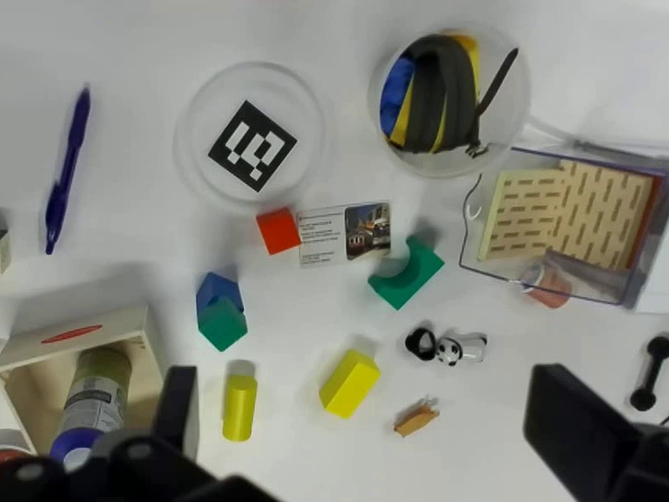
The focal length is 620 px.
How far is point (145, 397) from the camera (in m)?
0.606
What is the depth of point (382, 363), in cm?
61.8
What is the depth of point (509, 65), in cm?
44.0
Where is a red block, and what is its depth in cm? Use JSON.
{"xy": [276, 223], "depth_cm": 51.7}
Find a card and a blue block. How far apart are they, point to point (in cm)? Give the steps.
Card: pixel (347, 229), depth ≈ 55.5 cm
Blue block: pixel (216, 286), depth ≈ 53.2 cm
Offset in the image plane ≈ 12.8 cm
Depth offset = 55.5 - 53.2 = 2.3 cm
Distance = √(offset in the image plane² + depth offset²) = √(12.8² + 2.3²) = 13.0 cm
